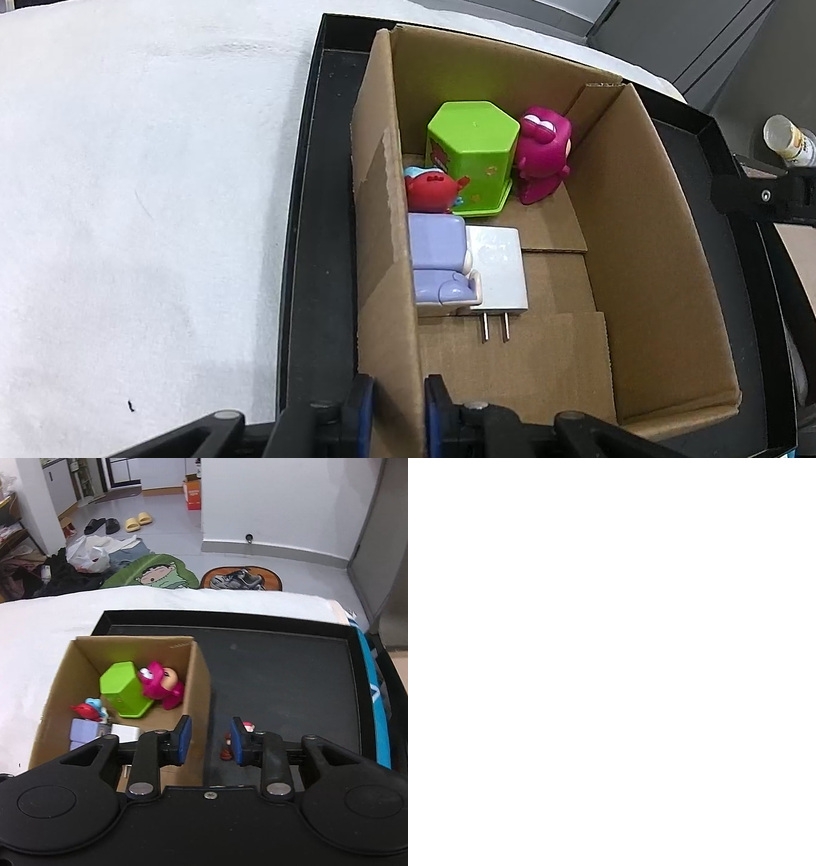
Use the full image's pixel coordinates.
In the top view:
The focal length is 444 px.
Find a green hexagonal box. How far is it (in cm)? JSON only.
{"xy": [470, 151], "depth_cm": 21.8}
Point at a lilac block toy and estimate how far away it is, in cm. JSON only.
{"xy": [437, 258], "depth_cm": 20.5}
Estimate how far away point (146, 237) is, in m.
0.23
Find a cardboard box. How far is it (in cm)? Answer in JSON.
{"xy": [631, 242], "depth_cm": 23.4}
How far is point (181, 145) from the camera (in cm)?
25.2
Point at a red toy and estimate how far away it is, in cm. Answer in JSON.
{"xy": [432, 191], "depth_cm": 20.4}
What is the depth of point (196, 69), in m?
0.28
